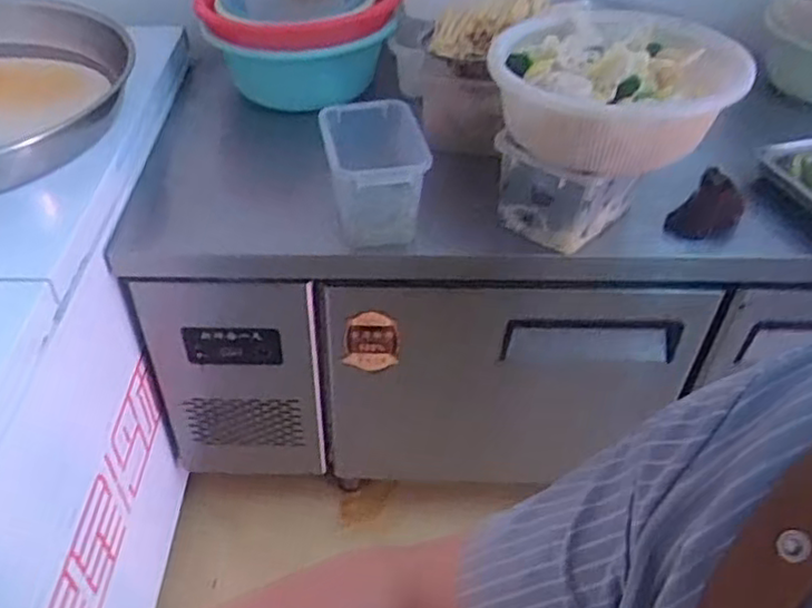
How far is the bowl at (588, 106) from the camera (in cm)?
92.1
